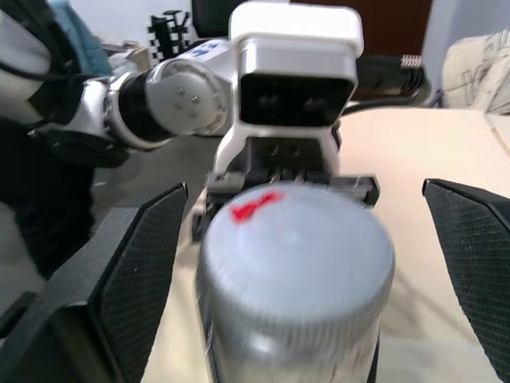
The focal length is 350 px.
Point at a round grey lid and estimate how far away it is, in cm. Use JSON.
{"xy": [296, 255], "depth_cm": 7.6}
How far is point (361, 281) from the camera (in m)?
0.071
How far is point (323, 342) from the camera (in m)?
0.067
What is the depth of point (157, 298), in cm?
7.7
